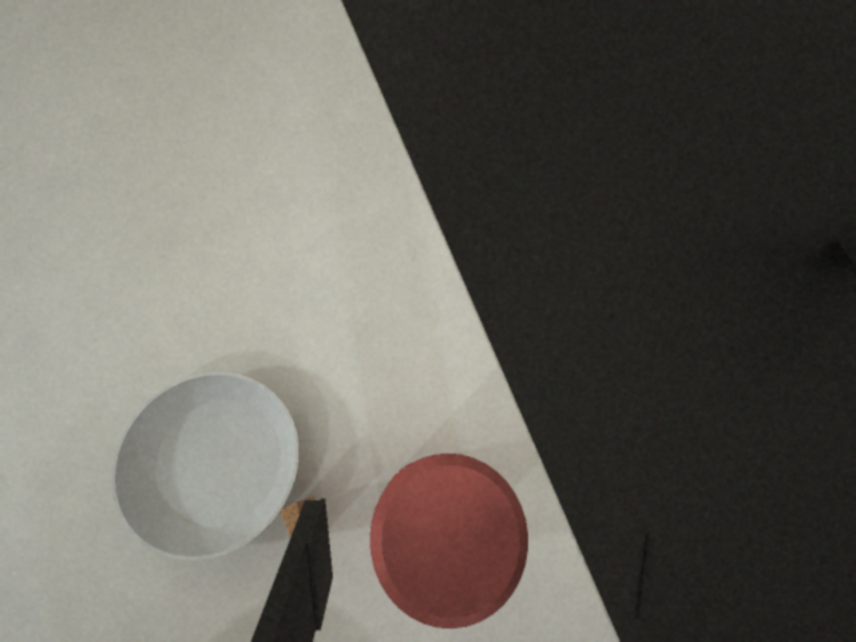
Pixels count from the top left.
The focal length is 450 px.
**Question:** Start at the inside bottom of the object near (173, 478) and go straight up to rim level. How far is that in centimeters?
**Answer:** roughly 1.8 cm

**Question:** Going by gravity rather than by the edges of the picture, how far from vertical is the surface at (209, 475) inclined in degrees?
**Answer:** roughly 90 deg

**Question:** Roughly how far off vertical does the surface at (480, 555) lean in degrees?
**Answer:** roughly 90 deg

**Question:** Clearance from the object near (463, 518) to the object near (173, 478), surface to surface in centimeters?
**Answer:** roughly 5.0 cm

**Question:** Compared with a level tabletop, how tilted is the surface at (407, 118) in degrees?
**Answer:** roughly 0 deg

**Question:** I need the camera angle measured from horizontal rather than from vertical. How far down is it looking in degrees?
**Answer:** roughly 71 deg

